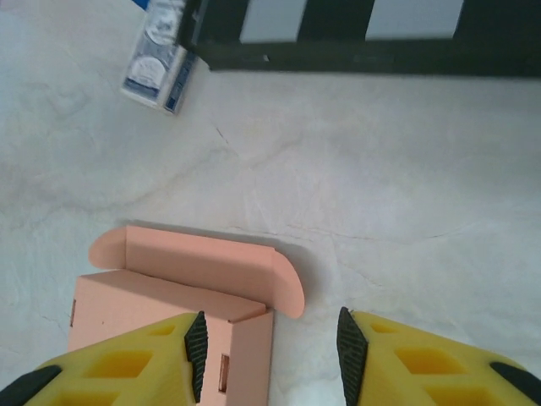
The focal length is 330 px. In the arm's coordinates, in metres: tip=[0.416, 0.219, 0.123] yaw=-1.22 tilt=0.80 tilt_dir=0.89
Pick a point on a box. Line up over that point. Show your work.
Box: at (418, 37)
Going straight down, the gripper lands at: (362, 299)
Error right in the image ≈ 0.044 m
Error up in the image ≈ 0.120 m
Image right, in the arm's axes = (cos(yaw), sin(yaw)) = (cos(-1.22), sin(-1.22)) = (0.344, -0.939)
Image up, in the arm's axes = (-sin(yaw), cos(yaw)) = (0.939, 0.344)
Move = error right · image right + error up · image up = 0.044 · (0.344, -0.939) + 0.120 · (0.939, 0.344) = (0.128, 0.000) m
New position = tip + move = (0.416, 0.219) + (0.128, 0.000) = (0.544, 0.219) m
Length of the move = √(0.128² + 0.000²) = 0.128 m
Lined up before the move (within 0.02 m)? 0.128 ≥ 0.02, so no
